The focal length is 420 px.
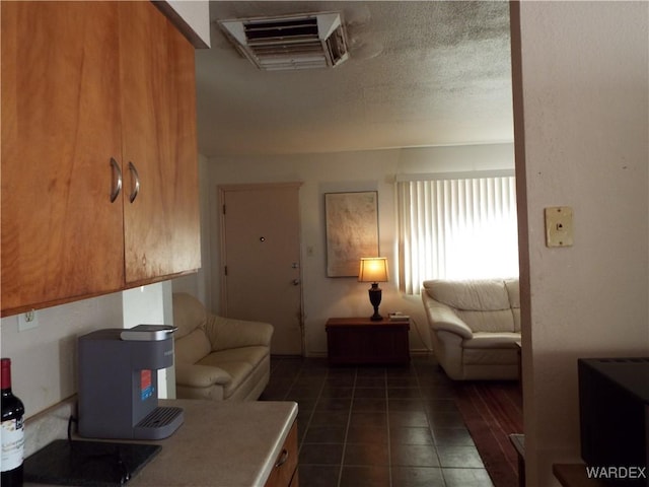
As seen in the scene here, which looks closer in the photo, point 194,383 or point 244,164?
point 194,383

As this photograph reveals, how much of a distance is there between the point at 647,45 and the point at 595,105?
217mm

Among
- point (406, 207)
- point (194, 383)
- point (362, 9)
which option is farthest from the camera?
point (406, 207)

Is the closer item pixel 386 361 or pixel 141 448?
pixel 141 448

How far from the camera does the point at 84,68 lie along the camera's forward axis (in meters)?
0.90

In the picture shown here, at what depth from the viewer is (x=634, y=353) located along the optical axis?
48.6 inches

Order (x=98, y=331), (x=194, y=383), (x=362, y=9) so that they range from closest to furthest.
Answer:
1. (x=98, y=331)
2. (x=362, y=9)
3. (x=194, y=383)

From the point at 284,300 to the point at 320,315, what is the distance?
0.46 meters

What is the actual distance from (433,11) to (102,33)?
1.52 metres

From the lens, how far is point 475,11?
196 cm

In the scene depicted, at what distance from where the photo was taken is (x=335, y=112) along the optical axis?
11.3 ft

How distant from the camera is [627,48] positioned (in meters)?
1.22

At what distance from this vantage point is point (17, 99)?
0.73 m

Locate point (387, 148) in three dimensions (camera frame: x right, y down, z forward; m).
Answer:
(0.73, -1.09, 4.88)

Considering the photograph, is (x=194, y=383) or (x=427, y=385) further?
(x=427, y=385)

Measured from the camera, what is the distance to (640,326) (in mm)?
1232

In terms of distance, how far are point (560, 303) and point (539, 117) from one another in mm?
553

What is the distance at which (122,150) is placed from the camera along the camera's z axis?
3.34 ft

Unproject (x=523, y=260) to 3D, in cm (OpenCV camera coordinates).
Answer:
(61, 5, 130)

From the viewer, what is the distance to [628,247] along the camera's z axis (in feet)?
4.03

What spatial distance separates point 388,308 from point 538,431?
3.64 metres

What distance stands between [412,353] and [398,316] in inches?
22.5

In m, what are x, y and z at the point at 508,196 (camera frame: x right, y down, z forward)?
(2.04, -0.52, 4.71)
